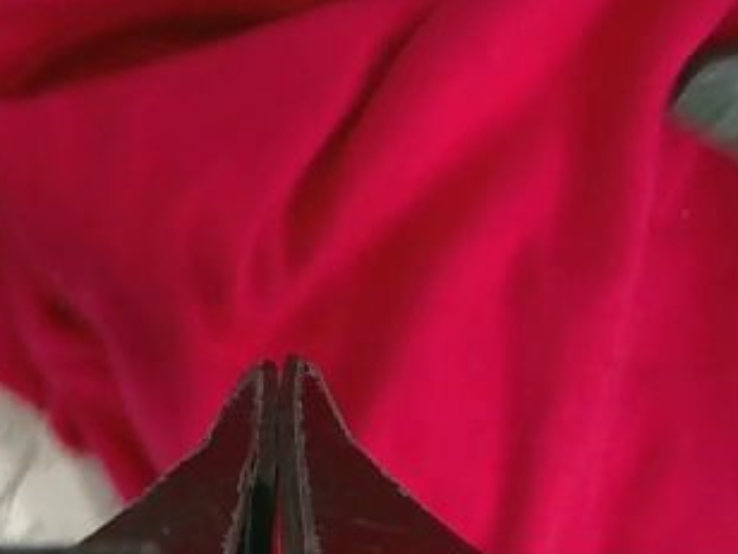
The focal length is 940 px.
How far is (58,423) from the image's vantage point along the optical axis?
0.177 metres

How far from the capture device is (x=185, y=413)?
16.2 centimetres

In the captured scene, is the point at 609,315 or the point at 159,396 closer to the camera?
the point at 159,396

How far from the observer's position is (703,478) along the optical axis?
0.235 m

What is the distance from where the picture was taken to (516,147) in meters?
0.191

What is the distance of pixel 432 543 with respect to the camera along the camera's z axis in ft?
0.263

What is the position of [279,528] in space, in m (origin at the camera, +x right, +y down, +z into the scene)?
(-0.008, 0.023, 0.085)

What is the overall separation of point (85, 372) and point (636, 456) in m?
0.135

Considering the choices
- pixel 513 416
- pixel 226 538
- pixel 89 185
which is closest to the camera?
pixel 226 538

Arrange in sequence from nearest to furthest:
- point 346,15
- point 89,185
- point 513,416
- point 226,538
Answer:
point 226,538 → point 89,185 → point 346,15 → point 513,416

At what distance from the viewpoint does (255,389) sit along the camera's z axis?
0.128 metres

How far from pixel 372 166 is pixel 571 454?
2.94 inches

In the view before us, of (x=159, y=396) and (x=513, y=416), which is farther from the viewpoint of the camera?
(x=513, y=416)

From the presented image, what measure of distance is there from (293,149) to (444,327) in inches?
1.84

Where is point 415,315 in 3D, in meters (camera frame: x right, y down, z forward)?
(0.009, 0.007, 0.181)

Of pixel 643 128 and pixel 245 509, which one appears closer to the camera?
pixel 245 509

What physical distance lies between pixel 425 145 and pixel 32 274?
0.245ft

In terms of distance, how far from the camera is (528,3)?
7.17 inches

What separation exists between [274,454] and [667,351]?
0.497 ft

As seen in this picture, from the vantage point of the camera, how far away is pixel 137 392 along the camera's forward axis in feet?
0.526

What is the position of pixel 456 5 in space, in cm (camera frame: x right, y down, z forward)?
(1.6, -5.1, 18.0)

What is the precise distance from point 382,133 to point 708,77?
0.242ft

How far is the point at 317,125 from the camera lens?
0.168 meters
